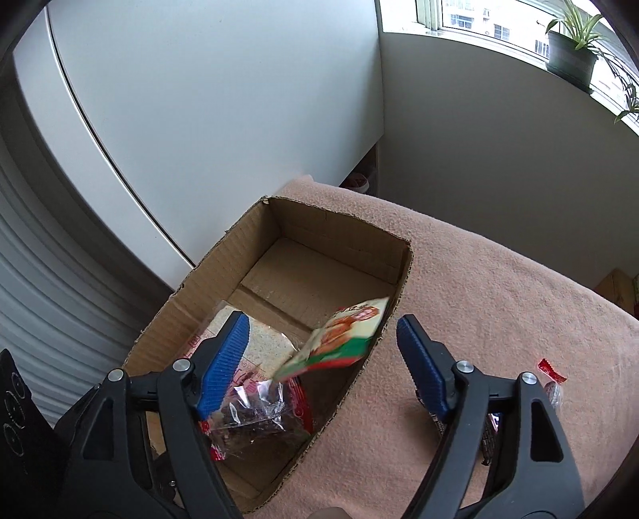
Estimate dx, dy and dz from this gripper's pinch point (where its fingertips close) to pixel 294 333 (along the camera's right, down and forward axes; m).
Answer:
(-0.025, 0.039, 0.090)

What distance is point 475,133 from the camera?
483mm

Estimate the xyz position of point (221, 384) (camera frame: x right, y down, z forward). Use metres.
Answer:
(-0.037, 0.049, 0.077)

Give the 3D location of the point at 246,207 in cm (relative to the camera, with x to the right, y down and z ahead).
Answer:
(-10.3, -6.2, 32.7)

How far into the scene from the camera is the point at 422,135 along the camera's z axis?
58.3cm

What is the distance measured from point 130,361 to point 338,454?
0.200 meters

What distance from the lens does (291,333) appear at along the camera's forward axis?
0.219 metres

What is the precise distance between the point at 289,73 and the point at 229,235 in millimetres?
249

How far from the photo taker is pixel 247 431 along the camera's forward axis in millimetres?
128

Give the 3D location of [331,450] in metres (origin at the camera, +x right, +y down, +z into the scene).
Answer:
(0.009, 0.162, 0.152)

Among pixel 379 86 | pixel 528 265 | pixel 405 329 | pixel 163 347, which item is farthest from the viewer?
pixel 379 86

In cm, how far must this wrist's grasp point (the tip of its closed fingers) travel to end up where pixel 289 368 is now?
6.4

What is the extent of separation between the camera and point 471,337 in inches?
7.47

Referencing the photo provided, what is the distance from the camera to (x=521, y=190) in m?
0.498

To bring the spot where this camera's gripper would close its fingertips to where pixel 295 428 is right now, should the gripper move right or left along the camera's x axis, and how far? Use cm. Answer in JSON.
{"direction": "left", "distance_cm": 1.9}

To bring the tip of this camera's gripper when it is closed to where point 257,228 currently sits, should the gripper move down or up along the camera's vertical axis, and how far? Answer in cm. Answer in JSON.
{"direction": "up", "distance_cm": 6.2}

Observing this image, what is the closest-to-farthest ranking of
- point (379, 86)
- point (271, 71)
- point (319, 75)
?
point (271, 71) → point (319, 75) → point (379, 86)

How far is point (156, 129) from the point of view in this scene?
174mm

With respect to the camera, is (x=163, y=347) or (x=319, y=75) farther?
(x=319, y=75)

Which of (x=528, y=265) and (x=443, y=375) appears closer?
(x=443, y=375)

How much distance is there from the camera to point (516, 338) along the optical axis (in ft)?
0.576

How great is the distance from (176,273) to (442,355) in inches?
10.78

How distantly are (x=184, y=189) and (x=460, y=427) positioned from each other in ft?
0.938

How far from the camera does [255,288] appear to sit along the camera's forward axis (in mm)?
253

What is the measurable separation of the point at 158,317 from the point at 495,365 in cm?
31.4

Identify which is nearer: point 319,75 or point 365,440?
point 365,440

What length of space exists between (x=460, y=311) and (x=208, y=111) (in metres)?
0.332
